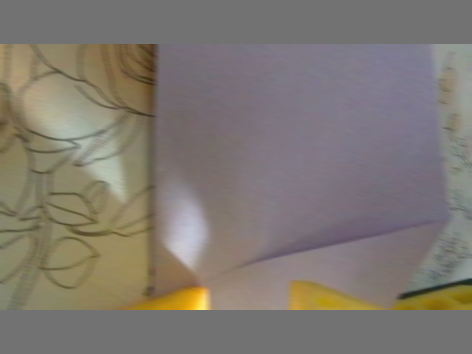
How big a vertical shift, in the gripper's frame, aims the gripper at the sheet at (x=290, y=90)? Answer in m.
Up 0.043 metres
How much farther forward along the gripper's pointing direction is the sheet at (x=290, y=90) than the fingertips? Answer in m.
0.025 metres
